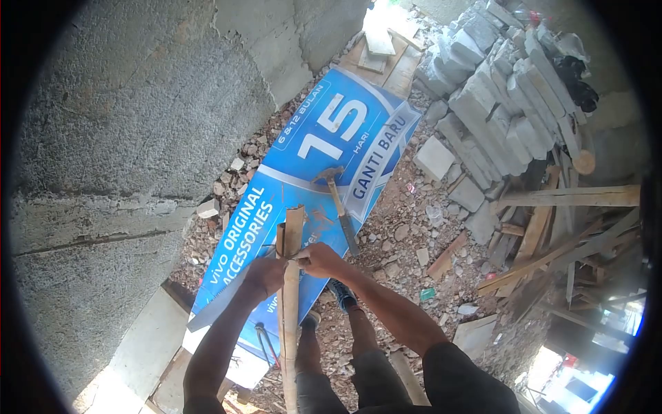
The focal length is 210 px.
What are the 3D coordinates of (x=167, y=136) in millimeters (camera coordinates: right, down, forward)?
(-556, -255, 511)

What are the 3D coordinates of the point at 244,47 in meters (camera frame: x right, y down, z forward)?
(-0.312, -0.574, 0.521)

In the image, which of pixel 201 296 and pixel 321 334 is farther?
pixel 321 334

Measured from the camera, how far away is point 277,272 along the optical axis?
0.420 meters

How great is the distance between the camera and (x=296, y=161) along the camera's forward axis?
2.199ft

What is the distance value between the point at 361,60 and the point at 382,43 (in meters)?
0.248

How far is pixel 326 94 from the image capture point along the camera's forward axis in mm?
681

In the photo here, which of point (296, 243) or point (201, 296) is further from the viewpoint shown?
point (201, 296)

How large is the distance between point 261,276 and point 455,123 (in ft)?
4.362

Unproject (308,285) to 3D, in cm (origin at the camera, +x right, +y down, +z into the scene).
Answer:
(-8.6, 24.3, 67.6)

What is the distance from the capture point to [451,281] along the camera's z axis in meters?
1.188

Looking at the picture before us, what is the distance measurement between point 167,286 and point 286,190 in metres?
1.220

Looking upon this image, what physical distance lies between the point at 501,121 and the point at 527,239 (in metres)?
0.779

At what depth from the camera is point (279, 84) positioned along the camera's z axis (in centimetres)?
90.4

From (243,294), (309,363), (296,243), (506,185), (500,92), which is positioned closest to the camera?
(243,294)

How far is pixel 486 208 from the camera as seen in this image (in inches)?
43.89

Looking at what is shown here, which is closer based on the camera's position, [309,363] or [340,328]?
[309,363]

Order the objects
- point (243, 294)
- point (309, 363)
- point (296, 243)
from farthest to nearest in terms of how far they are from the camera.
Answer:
point (309, 363) > point (296, 243) > point (243, 294)

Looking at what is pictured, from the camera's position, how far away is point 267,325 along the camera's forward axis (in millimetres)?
665

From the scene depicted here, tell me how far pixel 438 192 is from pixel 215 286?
1.280 meters

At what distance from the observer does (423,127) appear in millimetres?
1190

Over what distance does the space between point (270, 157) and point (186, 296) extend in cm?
120.1

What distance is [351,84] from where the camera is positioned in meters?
0.680
